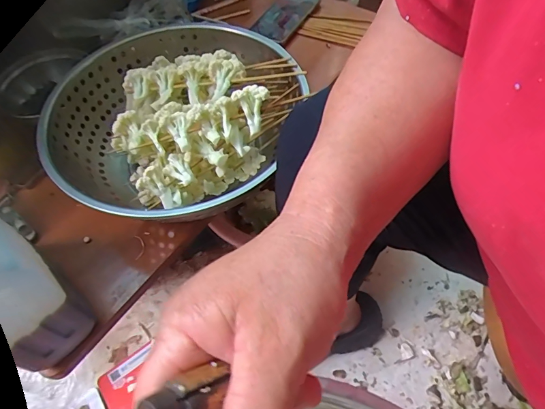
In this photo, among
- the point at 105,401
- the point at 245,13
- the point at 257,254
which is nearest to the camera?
the point at 257,254

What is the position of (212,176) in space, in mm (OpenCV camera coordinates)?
(-73, -33, 464)

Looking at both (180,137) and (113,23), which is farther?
(113,23)

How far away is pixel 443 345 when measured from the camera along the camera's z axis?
642mm

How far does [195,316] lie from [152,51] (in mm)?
536

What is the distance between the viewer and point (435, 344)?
643mm

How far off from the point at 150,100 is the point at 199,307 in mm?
404

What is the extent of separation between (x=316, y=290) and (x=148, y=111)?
1.464 ft

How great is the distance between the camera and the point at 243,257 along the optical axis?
170 millimetres

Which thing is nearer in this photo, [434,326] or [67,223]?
[67,223]

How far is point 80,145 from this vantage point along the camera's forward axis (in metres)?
0.521

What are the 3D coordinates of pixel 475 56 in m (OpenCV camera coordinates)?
(0.105, -0.077, 0.198)

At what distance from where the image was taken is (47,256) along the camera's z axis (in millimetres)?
478

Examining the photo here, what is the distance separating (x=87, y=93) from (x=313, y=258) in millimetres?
503

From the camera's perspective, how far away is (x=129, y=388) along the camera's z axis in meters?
0.629

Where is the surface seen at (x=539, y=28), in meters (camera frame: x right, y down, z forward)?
(0.111, -0.073, 0.159)

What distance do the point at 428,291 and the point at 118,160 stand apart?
1.878 ft

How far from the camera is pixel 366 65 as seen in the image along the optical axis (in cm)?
24.6

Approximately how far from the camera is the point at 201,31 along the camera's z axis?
0.574m

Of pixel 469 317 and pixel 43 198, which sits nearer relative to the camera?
pixel 43 198

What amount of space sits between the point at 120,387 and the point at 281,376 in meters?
0.604

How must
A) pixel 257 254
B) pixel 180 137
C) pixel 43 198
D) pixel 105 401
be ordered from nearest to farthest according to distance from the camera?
1. pixel 257 254
2. pixel 180 137
3. pixel 43 198
4. pixel 105 401

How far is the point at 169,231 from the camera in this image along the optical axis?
1.669 feet
